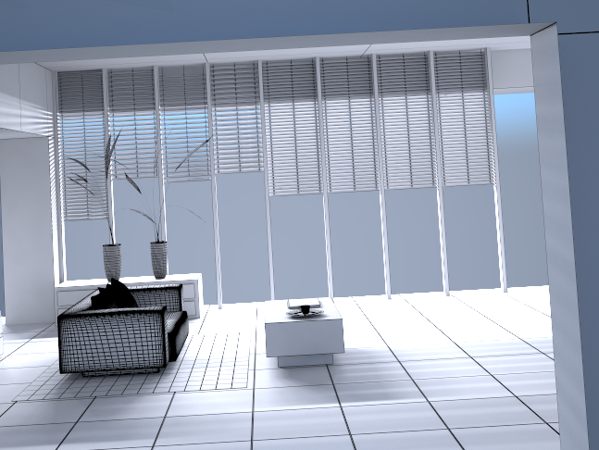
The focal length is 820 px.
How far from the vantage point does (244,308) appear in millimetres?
10116

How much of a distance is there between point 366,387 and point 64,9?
3.67 meters

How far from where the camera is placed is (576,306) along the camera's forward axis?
146 inches

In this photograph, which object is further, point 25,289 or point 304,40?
point 25,289

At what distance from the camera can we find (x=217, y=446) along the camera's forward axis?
5.08 m

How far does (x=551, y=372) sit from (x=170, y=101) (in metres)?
5.92

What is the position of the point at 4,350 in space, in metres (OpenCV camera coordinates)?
(-2.97, 1.25, 8.30)

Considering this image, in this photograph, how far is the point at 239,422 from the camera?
218 inches

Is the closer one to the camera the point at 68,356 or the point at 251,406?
the point at 251,406

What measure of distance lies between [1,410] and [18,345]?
251 centimetres

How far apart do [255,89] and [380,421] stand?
224 inches

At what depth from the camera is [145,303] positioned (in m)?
8.24

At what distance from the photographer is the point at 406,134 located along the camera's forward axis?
10279mm

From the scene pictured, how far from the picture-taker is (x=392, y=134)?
33.7 feet

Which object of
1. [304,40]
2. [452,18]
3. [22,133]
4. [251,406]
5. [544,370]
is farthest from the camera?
[22,133]

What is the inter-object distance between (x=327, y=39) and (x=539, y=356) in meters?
4.19

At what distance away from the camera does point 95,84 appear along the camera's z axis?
1010 cm

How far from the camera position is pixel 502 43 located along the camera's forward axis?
9854 millimetres

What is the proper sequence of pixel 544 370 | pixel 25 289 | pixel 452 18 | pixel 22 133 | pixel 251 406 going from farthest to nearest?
pixel 25 289 > pixel 22 133 > pixel 544 370 > pixel 251 406 > pixel 452 18

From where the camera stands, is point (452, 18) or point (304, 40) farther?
point (452, 18)

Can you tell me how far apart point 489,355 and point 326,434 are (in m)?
2.37

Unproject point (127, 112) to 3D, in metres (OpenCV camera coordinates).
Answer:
(-2.32, -1.51, 10.84)

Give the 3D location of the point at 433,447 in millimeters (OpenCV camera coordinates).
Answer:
(765, 1264, 4895)
